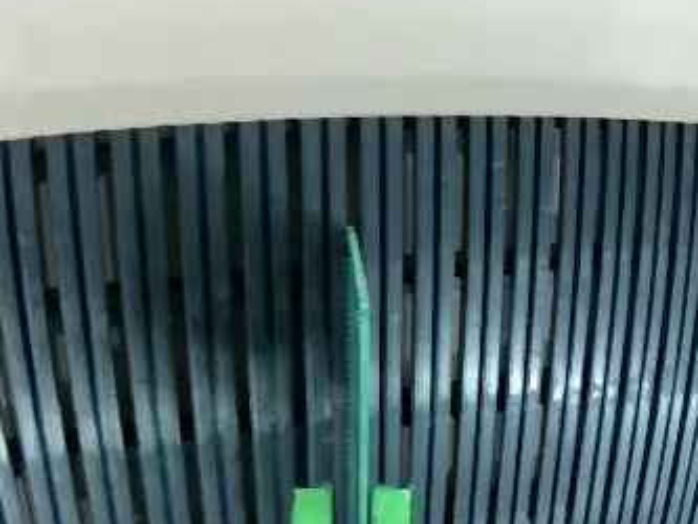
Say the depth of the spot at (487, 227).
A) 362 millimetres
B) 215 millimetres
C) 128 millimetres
B)
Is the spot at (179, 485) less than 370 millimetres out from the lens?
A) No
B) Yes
B)
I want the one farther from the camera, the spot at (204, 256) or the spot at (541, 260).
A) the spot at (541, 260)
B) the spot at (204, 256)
A)
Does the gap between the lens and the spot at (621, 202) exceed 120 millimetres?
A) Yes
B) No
A)
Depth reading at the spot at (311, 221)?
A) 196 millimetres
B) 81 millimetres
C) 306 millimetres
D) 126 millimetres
A)
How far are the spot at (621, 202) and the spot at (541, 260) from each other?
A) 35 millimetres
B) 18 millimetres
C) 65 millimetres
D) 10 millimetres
A)
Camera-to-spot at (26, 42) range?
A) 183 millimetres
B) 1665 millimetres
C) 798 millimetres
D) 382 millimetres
A)
